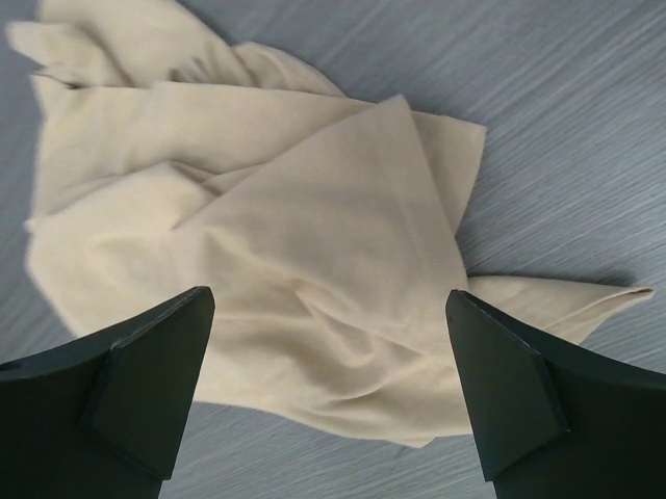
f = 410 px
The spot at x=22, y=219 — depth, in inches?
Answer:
14.2
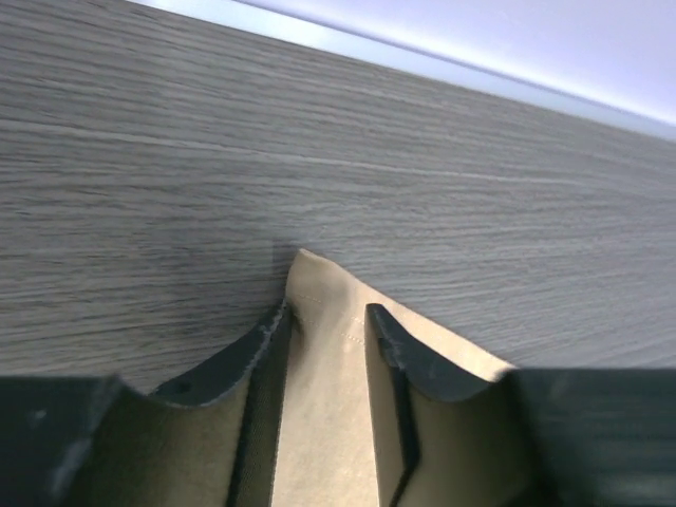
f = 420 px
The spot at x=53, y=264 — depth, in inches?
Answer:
4.7
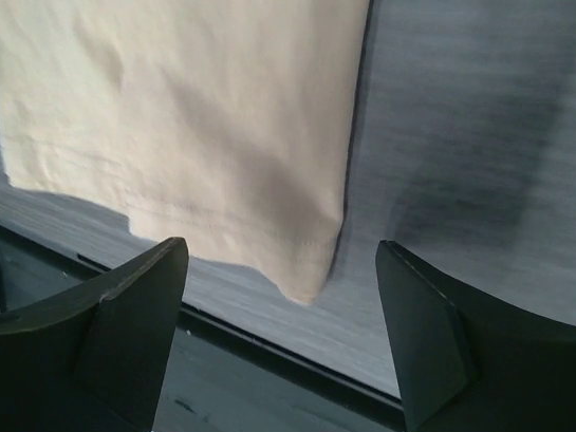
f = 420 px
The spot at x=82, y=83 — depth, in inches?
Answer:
8.2
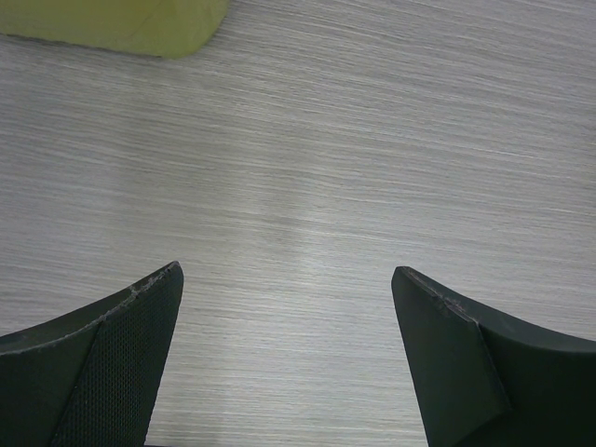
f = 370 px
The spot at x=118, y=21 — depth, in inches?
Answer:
9.9
